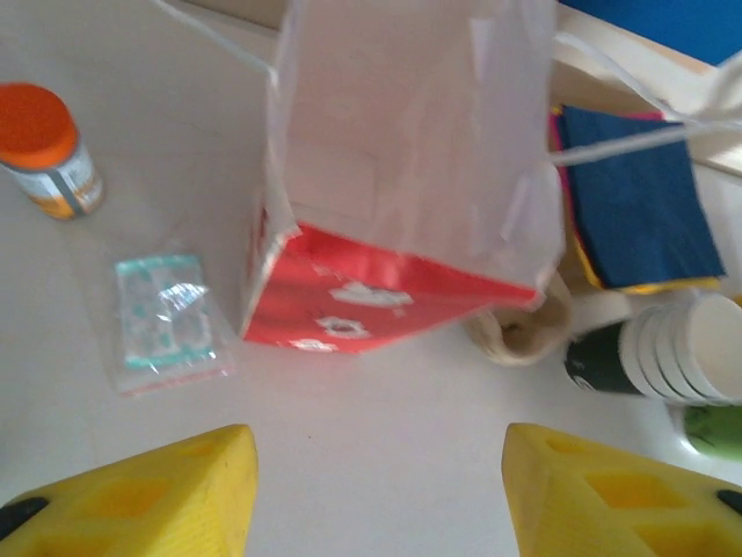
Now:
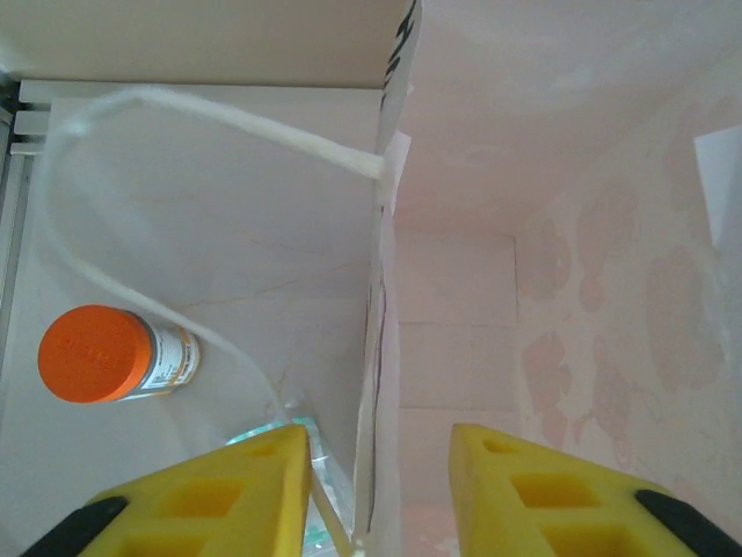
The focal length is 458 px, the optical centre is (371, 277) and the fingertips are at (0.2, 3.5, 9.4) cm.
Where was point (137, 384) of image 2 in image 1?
[59, 161]
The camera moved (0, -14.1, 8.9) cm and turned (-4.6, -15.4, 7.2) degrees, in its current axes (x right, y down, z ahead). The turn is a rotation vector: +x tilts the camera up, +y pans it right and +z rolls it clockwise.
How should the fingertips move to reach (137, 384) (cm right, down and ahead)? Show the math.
Match in image 1: (59, 161)
Lens distortion: small
With the camera's turn undone = (59, 161) rotated by (4.6, 15.4, -7.2) degrees = (198, 168)
Shift in y = 168 - 384 = -216 px
Pixels from centre = 168 - 277 = -109 px
Depth = (focal length × move down - pixels from centre × move ahead) / shift = (458 × (-14.1) - (-109) × 8.9) / (-216) = (-6457.8 - (-970.1)) / (-216) = -5487.7 / (-216) = 25.4 cm
Right of the camera = (x - centre x) × depth / focal length = (137 - 371) × 25.4 / 458 = -13.0 cm
Down from the camera = (y - centre y) × depth / focal length = (384 - 277) × 25.4 / 458 = 5.9 cm
From the fingertips = (right, down, depth) - fingertips = (-13.0, 5.9, 25.4) - (0.2, 3.5, 9.4) = (-13.2, 2.4, 16.0) cm
Between the fingers? no
